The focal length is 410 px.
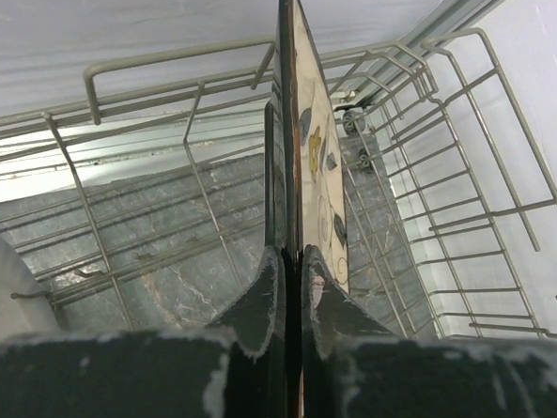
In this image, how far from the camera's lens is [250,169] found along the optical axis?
1.584 ft

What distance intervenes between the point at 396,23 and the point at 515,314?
0.332 meters

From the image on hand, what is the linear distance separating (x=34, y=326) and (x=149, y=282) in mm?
121

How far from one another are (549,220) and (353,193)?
0.224m

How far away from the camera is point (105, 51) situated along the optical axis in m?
0.344

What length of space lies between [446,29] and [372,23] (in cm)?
8.1

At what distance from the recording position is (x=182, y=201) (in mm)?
451

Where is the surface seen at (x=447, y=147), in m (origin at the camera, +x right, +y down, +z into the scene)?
(0.173, -0.063, 0.404)

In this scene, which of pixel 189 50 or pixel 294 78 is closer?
pixel 294 78

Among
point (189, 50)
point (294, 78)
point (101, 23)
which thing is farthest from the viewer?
point (101, 23)

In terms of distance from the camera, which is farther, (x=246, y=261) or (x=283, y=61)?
(x=246, y=261)

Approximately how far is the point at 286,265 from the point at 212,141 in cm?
37.2

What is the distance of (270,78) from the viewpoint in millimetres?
361

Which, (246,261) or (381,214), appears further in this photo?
(381,214)

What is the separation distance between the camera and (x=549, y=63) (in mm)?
354

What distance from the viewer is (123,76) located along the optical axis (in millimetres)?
392

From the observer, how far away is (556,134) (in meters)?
0.362

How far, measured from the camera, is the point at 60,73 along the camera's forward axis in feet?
1.184

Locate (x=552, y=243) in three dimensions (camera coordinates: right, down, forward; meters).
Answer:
(0.237, 0.030, 0.335)

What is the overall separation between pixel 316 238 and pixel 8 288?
0.259 m

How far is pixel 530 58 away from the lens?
1.210 ft

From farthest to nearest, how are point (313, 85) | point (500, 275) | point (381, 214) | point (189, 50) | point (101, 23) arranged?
point (381, 214)
point (500, 275)
point (101, 23)
point (189, 50)
point (313, 85)

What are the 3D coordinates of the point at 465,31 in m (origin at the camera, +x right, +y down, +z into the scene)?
(0.178, -0.169, 0.373)
